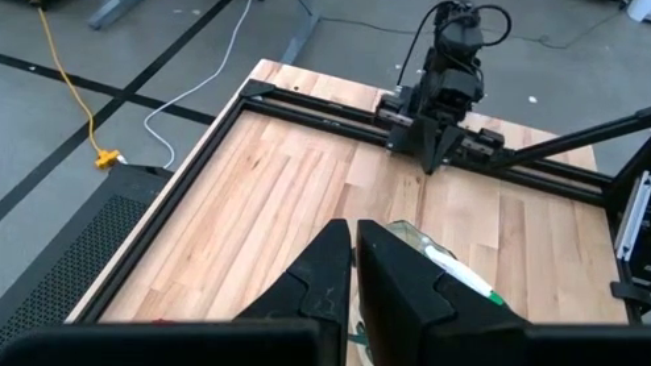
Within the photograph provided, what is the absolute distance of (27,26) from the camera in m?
2.468

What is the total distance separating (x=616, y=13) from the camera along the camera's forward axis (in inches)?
133.83

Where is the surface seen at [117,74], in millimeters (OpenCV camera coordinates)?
(-1131, -591, 2264)

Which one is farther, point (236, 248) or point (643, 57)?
point (643, 57)

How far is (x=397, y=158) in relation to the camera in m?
0.834

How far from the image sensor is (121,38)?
2.490m

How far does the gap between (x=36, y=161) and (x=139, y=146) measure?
428mm

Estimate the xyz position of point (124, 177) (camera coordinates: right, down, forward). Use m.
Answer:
(-0.450, -0.013, 0.939)

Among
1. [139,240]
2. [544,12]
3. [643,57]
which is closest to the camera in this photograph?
[139,240]

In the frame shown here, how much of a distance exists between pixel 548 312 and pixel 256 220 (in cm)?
47.2

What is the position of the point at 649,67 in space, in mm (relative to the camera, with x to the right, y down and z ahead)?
(2186, -781, 2882)

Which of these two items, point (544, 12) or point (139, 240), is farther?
point (544, 12)

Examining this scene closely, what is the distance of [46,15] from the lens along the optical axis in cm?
257.1

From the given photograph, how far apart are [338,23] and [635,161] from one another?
2.409m

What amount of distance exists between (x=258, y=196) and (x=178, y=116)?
1539mm

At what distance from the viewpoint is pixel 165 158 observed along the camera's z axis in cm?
190.7

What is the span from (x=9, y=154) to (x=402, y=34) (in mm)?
2323

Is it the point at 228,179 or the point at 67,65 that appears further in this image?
the point at 67,65

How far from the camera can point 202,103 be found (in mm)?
2174

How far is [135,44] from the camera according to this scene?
246.4 cm

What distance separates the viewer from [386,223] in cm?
73.0

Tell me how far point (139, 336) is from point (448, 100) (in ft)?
2.010

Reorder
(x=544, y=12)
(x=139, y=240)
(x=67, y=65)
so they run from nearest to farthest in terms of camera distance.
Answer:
(x=139, y=240), (x=67, y=65), (x=544, y=12)
